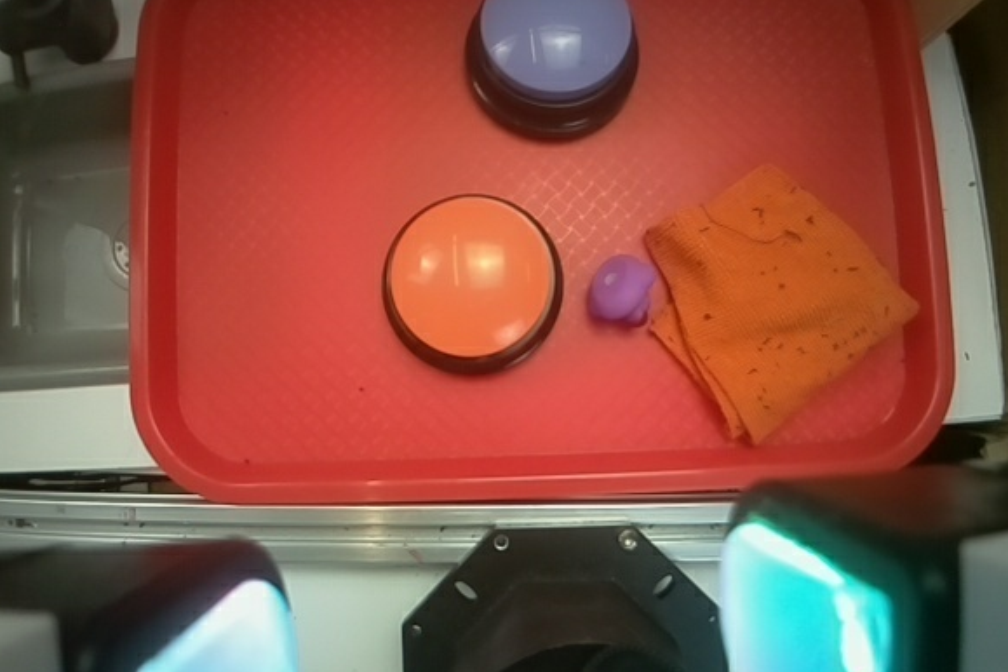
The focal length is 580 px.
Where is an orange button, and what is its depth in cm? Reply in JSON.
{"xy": [472, 279], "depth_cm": 25.3}
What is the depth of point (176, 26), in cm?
28.2
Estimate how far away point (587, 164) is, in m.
0.290
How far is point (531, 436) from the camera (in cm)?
28.3
